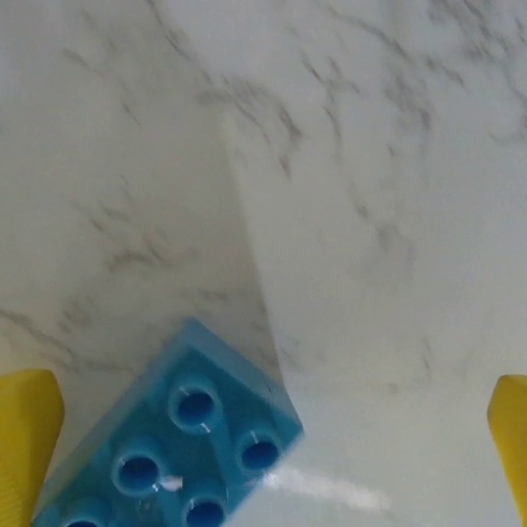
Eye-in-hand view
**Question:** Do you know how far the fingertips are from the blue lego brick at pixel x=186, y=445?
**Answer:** About 2 centimeters.

